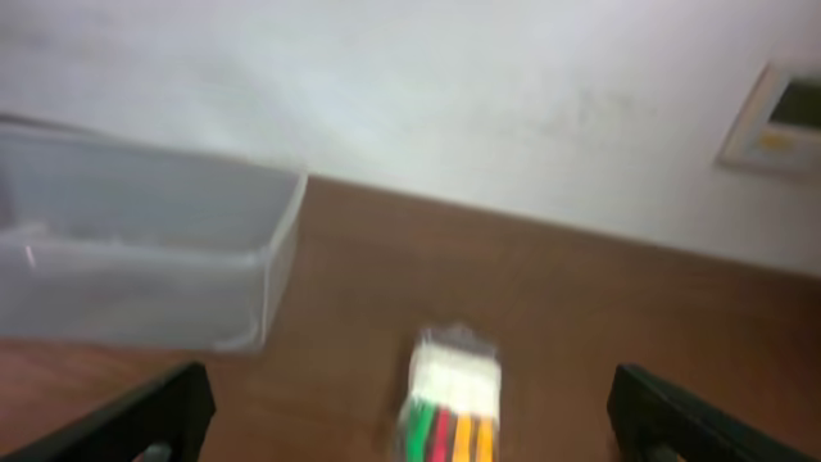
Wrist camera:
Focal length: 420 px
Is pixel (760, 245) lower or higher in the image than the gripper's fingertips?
Higher
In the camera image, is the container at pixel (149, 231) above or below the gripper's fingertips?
Above
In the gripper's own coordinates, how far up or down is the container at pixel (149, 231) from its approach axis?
Down: 116 millimeters
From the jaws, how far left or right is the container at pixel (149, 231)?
Left: 280 millimeters
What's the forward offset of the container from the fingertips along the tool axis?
About 330 millimeters
